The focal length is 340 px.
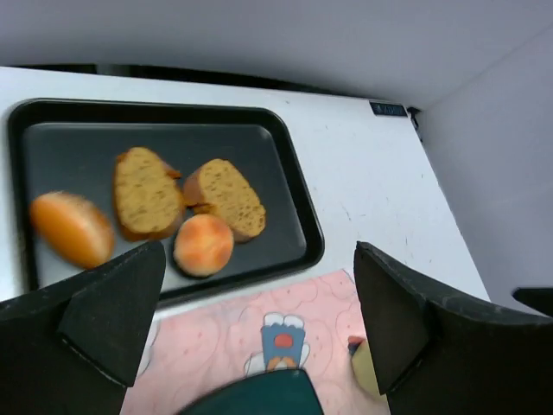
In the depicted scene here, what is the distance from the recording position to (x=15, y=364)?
0.06 m

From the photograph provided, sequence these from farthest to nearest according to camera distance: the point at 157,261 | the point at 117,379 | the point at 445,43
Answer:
the point at 445,43, the point at 157,261, the point at 117,379

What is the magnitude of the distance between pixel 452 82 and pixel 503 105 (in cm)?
10.4

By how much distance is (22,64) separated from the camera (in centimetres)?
36.0

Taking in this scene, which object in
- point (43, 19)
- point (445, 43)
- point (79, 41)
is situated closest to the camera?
point (43, 19)

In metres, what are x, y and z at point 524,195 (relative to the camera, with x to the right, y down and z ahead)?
(0.453, -0.027, 0.598)

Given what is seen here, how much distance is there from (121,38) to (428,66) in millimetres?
502

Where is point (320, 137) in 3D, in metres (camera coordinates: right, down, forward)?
(0.079, -0.115, 0.536)

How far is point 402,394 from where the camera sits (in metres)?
0.09

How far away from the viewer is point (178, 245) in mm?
335

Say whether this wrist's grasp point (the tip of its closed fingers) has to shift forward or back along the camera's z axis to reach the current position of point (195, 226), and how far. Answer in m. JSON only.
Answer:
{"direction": "forward", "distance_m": 0.201}

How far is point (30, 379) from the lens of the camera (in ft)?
0.23

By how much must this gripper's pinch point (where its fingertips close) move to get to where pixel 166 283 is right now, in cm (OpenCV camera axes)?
(-10.2, 5.8, 20.1)

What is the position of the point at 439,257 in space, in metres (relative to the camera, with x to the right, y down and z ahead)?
(0.287, 0.079, 0.572)

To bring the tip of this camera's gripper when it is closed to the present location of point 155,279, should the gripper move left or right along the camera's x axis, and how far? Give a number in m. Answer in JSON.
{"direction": "left", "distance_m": 0.042}

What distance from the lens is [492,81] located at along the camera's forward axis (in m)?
0.61

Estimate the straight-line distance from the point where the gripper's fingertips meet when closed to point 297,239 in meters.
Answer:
0.30

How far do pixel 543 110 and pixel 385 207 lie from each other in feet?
1.01

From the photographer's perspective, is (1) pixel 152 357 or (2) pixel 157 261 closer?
(2) pixel 157 261

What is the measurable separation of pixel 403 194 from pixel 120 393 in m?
0.56

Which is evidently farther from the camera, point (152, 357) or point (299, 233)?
point (299, 233)

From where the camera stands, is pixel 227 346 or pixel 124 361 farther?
pixel 227 346

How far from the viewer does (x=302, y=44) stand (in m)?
0.47

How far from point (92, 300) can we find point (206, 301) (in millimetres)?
284

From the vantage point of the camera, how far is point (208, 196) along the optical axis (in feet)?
1.25

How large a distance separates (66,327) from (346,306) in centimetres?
41.1

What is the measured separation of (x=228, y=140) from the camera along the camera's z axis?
450 millimetres
